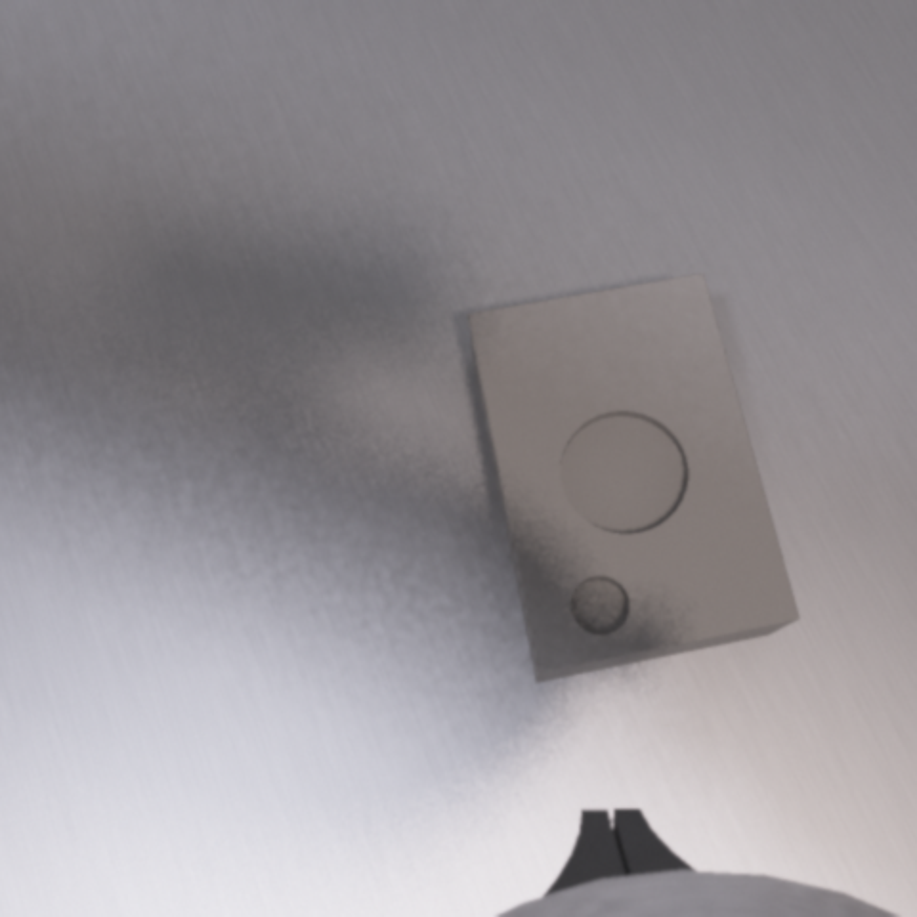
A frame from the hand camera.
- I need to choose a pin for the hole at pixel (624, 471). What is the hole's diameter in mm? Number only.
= 32
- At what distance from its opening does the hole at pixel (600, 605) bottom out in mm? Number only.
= 6
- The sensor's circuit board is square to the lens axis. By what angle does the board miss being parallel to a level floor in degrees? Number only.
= 18
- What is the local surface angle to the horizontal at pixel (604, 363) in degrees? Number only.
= 0
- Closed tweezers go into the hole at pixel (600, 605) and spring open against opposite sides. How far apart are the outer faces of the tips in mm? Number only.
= 14
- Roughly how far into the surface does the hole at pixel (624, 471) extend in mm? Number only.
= 4
